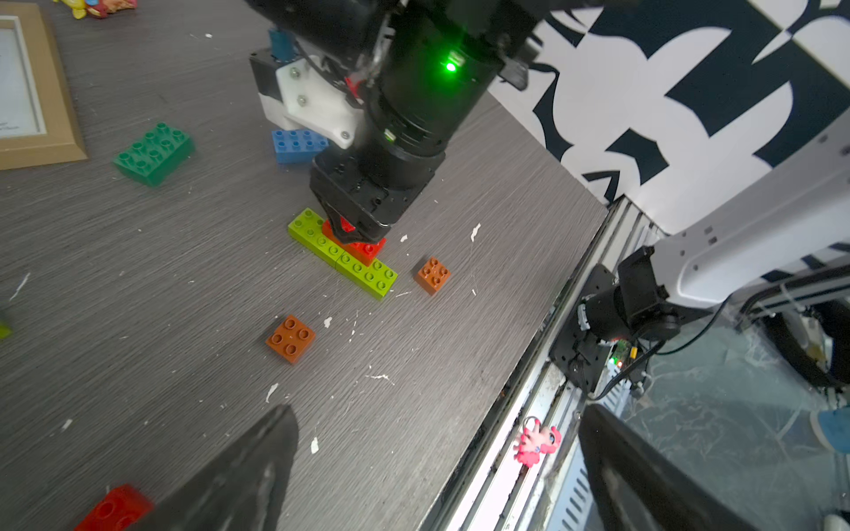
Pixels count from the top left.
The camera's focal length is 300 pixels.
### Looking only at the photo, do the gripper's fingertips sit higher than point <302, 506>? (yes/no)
Yes.

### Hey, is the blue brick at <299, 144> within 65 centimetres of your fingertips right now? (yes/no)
Yes

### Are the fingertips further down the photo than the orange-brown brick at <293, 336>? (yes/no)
Yes.

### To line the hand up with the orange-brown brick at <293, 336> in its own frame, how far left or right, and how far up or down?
It's 5.2 inches left and 4.1 inches down in the gripper's frame.

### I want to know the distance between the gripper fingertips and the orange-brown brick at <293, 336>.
The orange-brown brick at <293, 336> is 9.1 inches away.

